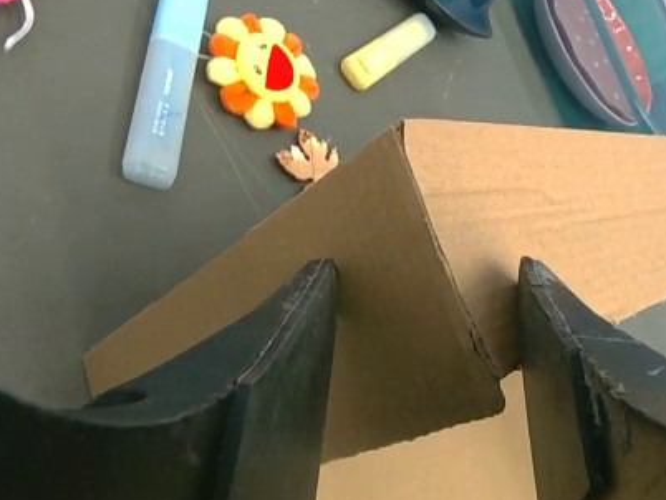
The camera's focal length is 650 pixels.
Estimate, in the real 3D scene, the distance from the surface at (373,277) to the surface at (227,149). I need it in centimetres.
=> 20.8 centimeters
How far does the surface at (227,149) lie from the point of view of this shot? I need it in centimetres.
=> 33.7 centimeters
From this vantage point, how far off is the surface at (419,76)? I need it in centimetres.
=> 47.2 centimeters
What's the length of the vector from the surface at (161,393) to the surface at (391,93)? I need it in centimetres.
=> 39.0 centimeters
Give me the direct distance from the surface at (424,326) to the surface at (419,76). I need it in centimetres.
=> 36.7 centimeters
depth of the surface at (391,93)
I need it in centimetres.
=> 44.4 centimeters
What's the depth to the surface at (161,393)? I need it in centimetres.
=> 8.0 centimeters
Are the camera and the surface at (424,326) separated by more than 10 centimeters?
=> yes
